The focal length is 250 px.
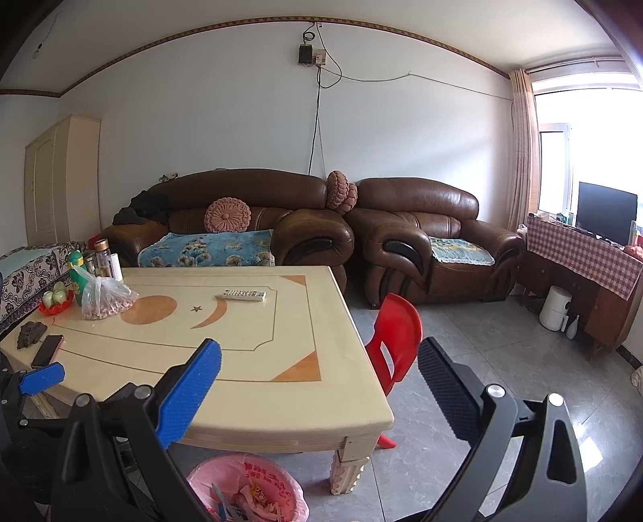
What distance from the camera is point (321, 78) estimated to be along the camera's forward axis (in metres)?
1.802

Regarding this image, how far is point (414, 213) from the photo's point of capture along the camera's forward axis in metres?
2.014

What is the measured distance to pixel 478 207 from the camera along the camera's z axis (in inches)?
83.17

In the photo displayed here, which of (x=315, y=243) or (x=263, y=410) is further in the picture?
(x=315, y=243)

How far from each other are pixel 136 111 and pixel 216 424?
293.2 cm

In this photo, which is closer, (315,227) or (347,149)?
(315,227)

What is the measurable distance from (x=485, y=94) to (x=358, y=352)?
3.290 metres

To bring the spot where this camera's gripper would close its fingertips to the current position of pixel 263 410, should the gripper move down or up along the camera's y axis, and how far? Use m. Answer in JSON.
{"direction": "down", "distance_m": 0.207}

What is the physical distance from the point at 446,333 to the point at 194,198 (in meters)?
2.144

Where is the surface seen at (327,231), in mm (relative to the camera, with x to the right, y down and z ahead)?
(51, -228, 1406)

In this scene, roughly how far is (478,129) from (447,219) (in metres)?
1.310

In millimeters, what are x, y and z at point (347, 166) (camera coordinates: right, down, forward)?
(270, -966, 2125)

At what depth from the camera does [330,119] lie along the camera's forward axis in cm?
196.1

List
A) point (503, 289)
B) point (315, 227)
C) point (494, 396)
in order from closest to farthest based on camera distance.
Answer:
point (494, 396) → point (315, 227) → point (503, 289)

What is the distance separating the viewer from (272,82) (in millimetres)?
1778

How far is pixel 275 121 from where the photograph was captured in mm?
1923

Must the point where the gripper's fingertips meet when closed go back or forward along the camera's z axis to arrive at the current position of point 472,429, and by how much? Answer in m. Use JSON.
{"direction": "back", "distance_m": 0.063}

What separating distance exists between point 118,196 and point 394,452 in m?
3.131

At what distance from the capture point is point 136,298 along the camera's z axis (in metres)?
0.681

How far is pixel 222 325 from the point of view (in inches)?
24.24

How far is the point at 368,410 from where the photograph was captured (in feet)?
1.258

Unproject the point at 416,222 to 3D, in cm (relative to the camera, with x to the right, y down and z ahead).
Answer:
(82.4, -41.0, 194.7)

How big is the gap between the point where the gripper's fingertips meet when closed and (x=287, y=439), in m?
0.327

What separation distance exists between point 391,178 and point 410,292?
1084 mm

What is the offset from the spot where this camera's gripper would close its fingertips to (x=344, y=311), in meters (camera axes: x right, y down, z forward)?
(0.076, 0.082, 0.592)

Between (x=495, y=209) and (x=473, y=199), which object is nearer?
(x=473, y=199)

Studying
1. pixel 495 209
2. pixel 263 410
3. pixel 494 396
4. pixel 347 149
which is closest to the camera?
pixel 494 396
